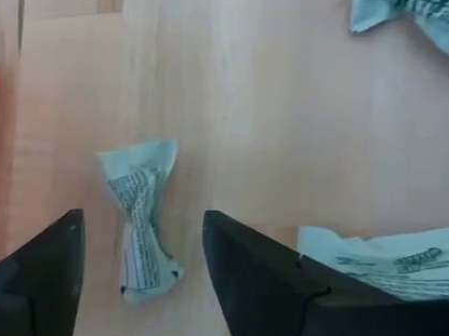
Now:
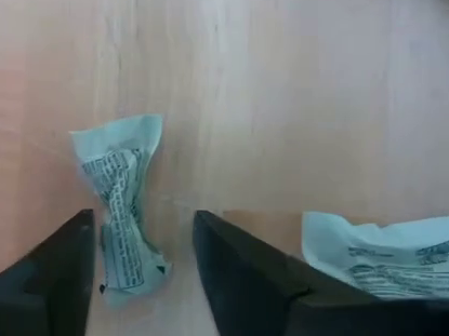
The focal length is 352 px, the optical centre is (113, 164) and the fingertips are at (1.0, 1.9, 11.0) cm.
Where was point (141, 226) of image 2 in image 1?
[158, 235]
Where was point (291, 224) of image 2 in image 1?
[289, 235]
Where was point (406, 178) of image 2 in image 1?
[387, 198]
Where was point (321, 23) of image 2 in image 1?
[314, 65]
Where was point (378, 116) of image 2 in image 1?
[363, 144]
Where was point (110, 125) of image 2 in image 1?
[133, 148]
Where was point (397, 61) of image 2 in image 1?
[378, 98]
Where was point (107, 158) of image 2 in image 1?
[130, 176]
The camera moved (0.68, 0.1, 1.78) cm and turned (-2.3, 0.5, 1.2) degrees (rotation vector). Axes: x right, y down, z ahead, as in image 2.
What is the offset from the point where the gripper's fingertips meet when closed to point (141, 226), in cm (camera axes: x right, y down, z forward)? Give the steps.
Match in image 1: (158, 235)
Lens distortion: small
With the camera's turn undone = (158, 235) rotated by (2.3, -0.5, -1.2) degrees = (156, 219)
Disparity in x = 156 − 141 = 15 px
Pixels from centre = 156 − 113 = 43 px
Depth = (focal length × move right − pixels from centre × move ahead) ÷ disparity = (352 × 0.68 − 43 × 1.78) ÷ 15 = (239.36 − 76.54) ÷ 15 = 162.82 ÷ 15 = 10.9 cm
Right of the camera = (x − centre x) × depth ÷ focal length = (141 − 113) × 10.9 ÷ 352 = 0.9 cm
Down from the camera = (y − centre y) × depth ÷ focal length = (226 − 164) × 10.9 ÷ 352 = 1.9 cm
Offset = (right, down, depth) − fingertips = (0.9, 1.9, 10.9) − (1.0, 1.9, 11.0) = (-0.1, 0.0, -0.1) cm
Would the fingertips close on that exact spot? yes
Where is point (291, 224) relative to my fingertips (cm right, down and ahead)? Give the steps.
Match in image 1: (289, 235)
Lens distortion: small
With the camera's turn undone = (289, 235) rotated by (2.3, -0.5, -1.2) degrees = (285, 217)
Disparity in y = 217 − 224 = -7 px, too small to triangulate
Depth ≈ 10.4 cm
Right of the camera = (x − centre x) × depth ÷ focal length = (291 − 113) × 10.4 ÷ 352 = 5.3 cm
Down from the camera = (y − centre y) × depth ÷ focal length = (224 − 164) × 10.4 ÷ 352 = 1.8 cm
Offset = (right, down, depth) − fingertips = (5.3, 1.8, 10.4) − (1.0, 1.9, 11.0) = (4.3, -0.1, -0.6) cm
Would the fingertips close on that exact spot? maybe
